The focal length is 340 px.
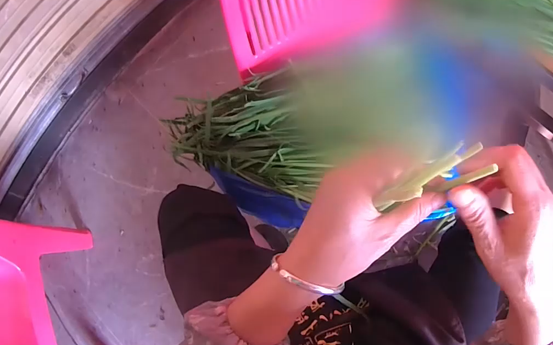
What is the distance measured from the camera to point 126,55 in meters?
1.11

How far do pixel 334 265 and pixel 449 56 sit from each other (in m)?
0.43

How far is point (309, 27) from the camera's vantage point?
610 mm

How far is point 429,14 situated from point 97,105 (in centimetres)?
108.5

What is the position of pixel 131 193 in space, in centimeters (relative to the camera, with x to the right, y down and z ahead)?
(-45.8, 7.5, 99.0)

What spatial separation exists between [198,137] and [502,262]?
19.08 inches

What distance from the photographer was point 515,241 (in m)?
0.18

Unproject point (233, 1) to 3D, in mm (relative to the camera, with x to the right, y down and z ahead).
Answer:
(-85, -279, 514)

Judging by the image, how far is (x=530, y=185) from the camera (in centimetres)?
17.4

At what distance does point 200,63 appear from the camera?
1095 millimetres

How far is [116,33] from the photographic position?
3.257 feet

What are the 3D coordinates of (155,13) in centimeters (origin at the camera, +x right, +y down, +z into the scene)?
(-48.9, -56.9, 112.7)

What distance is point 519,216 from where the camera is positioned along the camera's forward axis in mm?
180

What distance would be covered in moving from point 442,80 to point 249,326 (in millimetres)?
479

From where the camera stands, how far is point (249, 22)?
1.881ft

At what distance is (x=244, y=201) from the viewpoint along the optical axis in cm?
56.3
